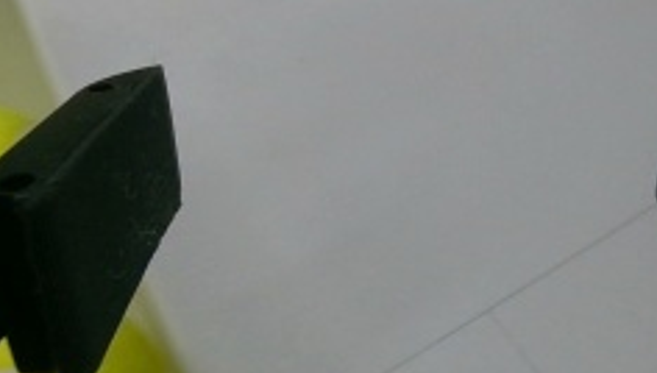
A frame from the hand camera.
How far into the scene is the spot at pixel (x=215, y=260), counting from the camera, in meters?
The spot at pixel (x=215, y=260) is at a depth of 0.249 metres.
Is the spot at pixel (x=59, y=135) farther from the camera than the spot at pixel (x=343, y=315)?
no
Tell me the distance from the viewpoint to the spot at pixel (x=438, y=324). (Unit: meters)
In camera coordinates, the spot at pixel (x=438, y=324) has a depth of 0.235 metres.
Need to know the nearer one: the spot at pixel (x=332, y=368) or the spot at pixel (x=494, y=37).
Between the spot at pixel (x=332, y=368) and the spot at pixel (x=494, y=37), the one closer to the camera is the spot at pixel (x=332, y=368).
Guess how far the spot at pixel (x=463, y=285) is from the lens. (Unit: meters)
Looking through the camera, the spot at pixel (x=463, y=285) is about 0.245 metres away.
